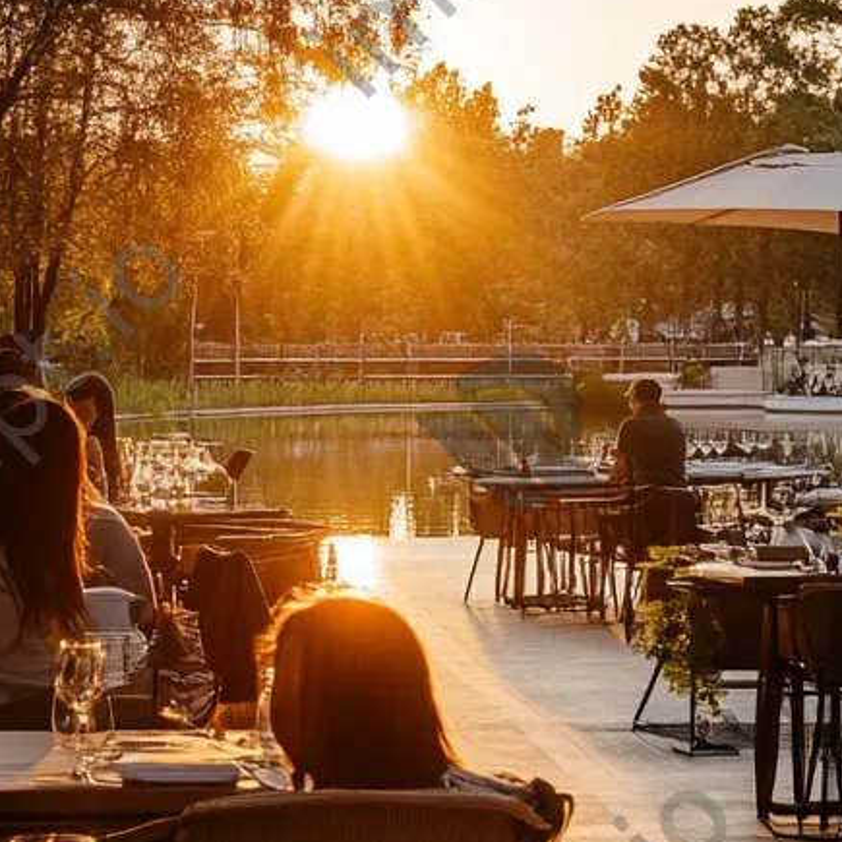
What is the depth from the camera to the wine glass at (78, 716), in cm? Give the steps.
Edge pixels: (87, 633), (73, 778)
Actual size across the line of sight ≈ 27.1 cm
Size in the image = √((87 - 73)² + (778 - 633)²) = 146 px
Focal length ≈ 2690 px
Depth = focal length · actual size / size in the image = 2690 · 27.1 / 146 = 499.3 cm
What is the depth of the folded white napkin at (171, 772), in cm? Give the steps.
Edge pixels: (117, 769), (243, 774)
Actual size across the line of sight ≈ 23.1 cm
Size in the image = √((243 - 117)² + (774 - 769)²) = 126 px
Depth = focal length · actual size / size in the image = 2690 · 23.1 / 126 = 493.2 cm
